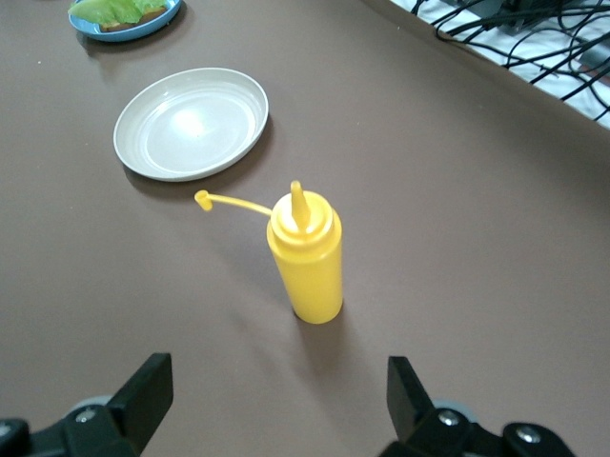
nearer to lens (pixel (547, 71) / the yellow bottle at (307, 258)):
the yellow bottle at (307, 258)
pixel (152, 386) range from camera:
13.1 centimeters
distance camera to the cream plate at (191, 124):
48.7 centimeters
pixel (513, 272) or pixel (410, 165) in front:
pixel (513, 272)
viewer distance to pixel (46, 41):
64.1 centimeters
